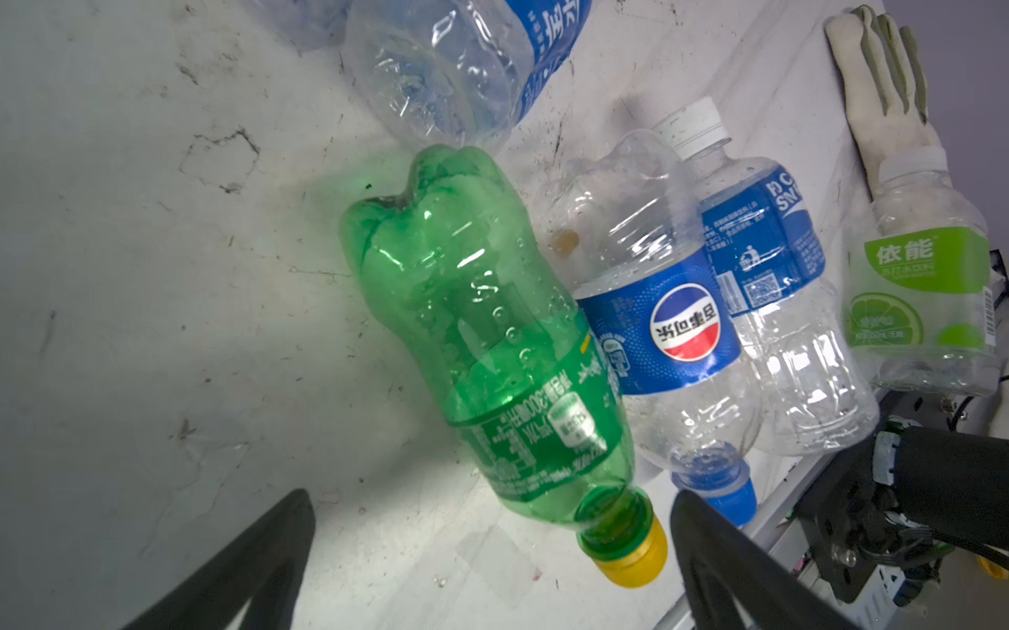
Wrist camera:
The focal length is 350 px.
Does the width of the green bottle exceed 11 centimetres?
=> no
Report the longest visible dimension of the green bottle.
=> approximately 15.4 centimetres
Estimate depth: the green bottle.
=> approximately 10.2 centimetres
